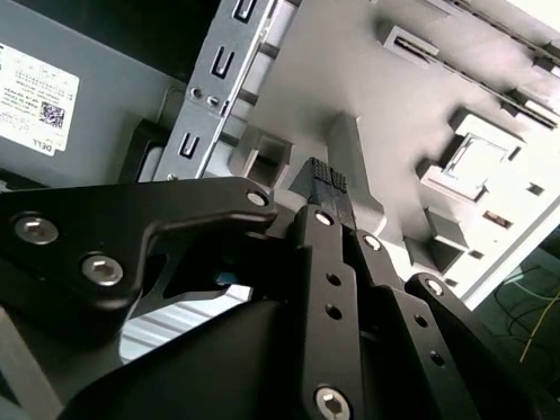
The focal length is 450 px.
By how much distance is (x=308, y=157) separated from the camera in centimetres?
37.0

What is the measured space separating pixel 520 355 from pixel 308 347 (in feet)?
6.12

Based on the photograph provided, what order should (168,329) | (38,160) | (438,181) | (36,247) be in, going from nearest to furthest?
(36,247)
(38,160)
(438,181)
(168,329)

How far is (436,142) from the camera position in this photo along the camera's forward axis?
0.36m

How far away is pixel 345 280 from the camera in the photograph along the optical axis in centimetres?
9.8

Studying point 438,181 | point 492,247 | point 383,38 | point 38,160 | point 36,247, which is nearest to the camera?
point 36,247

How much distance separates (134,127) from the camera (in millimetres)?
200

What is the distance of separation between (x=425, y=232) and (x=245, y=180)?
1.031 ft

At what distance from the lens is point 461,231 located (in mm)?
383

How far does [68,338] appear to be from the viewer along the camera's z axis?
7.2 centimetres

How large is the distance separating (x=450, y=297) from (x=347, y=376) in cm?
6.2

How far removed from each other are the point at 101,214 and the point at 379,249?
76 millimetres

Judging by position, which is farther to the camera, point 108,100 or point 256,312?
point 108,100

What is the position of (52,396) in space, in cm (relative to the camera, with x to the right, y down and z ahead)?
(-3.3, 2.7, 6.5)

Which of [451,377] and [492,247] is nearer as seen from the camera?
[451,377]

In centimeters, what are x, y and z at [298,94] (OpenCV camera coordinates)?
(1.4, -8.9, 34.5)

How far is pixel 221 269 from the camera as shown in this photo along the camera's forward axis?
0.12m

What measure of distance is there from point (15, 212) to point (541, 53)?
0.34m

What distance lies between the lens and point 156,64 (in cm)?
19.0

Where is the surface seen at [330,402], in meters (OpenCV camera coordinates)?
(0.008, 0.029, 0.065)

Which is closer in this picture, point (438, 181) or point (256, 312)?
point (256, 312)

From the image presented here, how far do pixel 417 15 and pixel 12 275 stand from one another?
31.2cm

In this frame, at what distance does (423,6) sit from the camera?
12.05 inches
